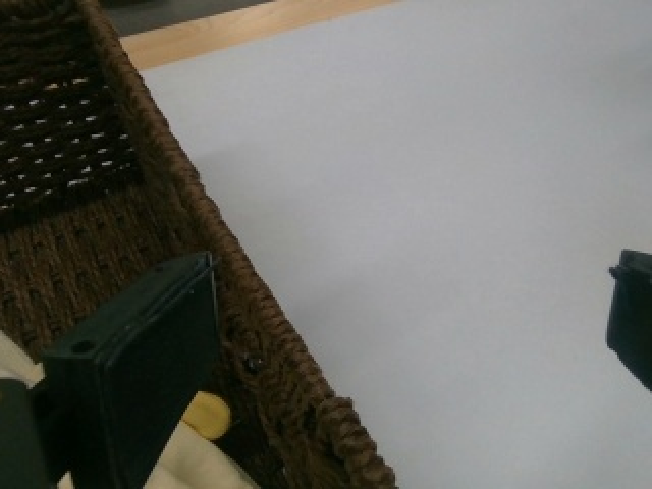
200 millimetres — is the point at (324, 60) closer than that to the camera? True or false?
False
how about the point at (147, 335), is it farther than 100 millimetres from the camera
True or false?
False
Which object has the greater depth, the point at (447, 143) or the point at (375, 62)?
The point at (375, 62)
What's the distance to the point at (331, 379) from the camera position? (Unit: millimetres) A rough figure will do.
226 millimetres
